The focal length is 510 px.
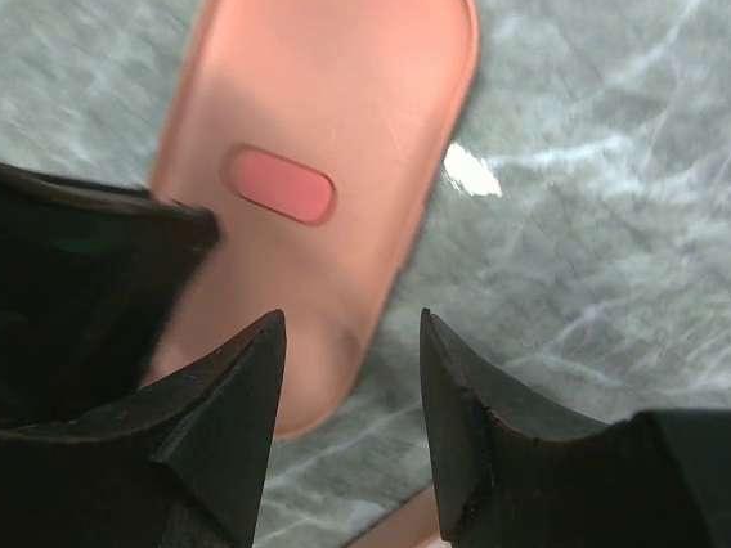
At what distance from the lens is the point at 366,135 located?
0.180 meters

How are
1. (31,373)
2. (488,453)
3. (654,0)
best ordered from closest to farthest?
(488,453)
(31,373)
(654,0)

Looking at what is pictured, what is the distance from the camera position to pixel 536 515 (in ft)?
0.177

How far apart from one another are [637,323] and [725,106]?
0.249ft

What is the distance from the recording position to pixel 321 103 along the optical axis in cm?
18.1

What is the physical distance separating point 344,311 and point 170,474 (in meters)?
0.128

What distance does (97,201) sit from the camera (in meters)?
0.118

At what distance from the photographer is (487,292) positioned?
18.2 centimetres

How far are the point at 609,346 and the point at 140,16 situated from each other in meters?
0.219

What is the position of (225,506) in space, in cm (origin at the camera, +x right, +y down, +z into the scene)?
(-2.5, 4.2, 9.3)

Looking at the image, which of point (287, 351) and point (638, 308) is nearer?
point (638, 308)

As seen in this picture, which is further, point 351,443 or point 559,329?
point 351,443

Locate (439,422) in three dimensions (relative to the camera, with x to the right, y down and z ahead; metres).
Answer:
(0.015, 0.030, 0.103)

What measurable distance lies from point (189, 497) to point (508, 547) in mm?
45

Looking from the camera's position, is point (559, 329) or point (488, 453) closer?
point (488, 453)

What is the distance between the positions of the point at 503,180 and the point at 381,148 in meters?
0.045

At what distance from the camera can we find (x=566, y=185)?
0.566ft

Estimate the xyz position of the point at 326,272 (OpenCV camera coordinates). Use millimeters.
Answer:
(-15, -1, 193)

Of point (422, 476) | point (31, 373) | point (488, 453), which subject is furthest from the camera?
point (422, 476)

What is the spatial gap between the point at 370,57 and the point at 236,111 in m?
0.054

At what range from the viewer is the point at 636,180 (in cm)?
16.8

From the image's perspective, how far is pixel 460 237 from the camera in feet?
0.598

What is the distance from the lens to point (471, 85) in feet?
0.576
